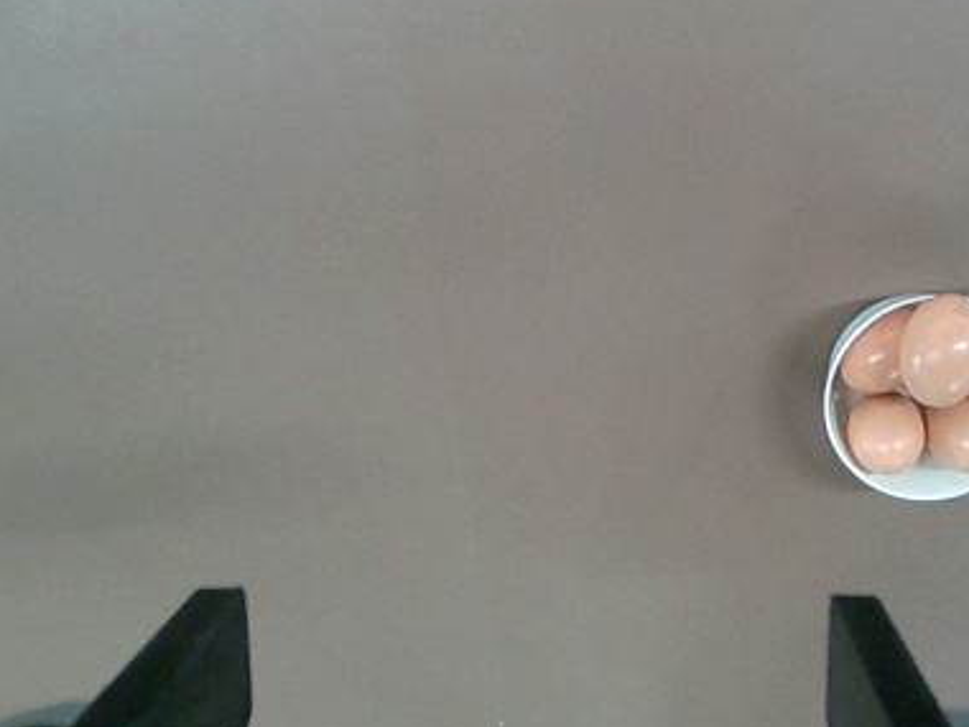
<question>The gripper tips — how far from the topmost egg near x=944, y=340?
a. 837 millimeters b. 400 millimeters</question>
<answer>b</answer>
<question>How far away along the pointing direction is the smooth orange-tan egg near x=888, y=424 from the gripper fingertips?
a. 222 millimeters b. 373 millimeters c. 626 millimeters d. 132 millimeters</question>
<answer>b</answer>
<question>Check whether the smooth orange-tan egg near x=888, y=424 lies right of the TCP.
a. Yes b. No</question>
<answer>a</answer>
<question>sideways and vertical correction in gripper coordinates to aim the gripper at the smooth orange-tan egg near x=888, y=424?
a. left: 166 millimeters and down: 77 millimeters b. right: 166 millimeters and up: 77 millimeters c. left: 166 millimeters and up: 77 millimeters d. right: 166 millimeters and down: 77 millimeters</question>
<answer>d</answer>
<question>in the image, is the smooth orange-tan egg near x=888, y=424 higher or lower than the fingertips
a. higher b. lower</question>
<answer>a</answer>
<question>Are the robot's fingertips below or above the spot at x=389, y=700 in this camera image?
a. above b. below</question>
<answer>a</answer>
